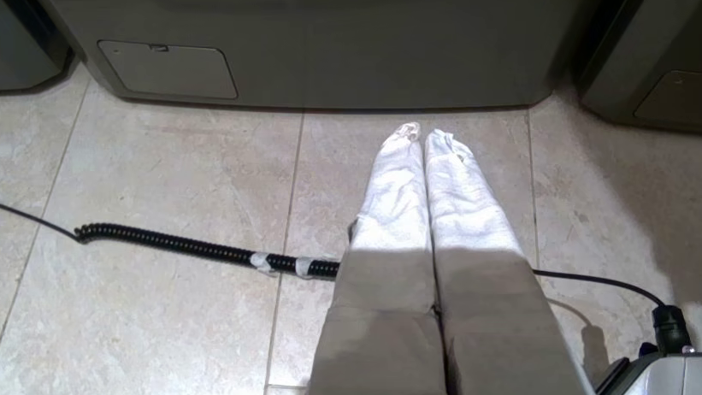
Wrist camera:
Q1. Of point [155, 129] and the floor tiles located at [165, 348], which lies nearer to the camera? Tell me briefly.
A1. Closer: the floor tiles located at [165, 348]

Q2. What's the camera depth reading for point [48, 127]? Roughly is fine. Answer in a sentence.
A2. Its depth is about 0.83 metres.

Q3. depth of point [658, 185]
Roughly is fine. Answer in a sentence.
A3. I'd say 0.78 metres.

Q4. Depth estimate for point [122, 304], please. Roughly is fine. Tell me briefly.
A4. Around 0.73 metres.

Q5. distance from camera to point [512, 144]? Roughly is fine. Tell me briefly.
A5. Around 0.81 metres.

Q6. I need the actual distance from the floor tiles located at [165, 348] to point [48, 127], not the on-screen one. Roughly is fine. Tell me briefly.
A6. Straight line: 0.38 metres.

Q7. At what distance from the camera does point [452, 108] appear? Roughly is fine. Tell me briefly.
A7. Estimated at 0.83 metres.

Q8. Where along the depth axis is point [197, 348], counting from the camera? Roughly is fine. Tell me briefly.
A8. Approximately 0.71 metres.

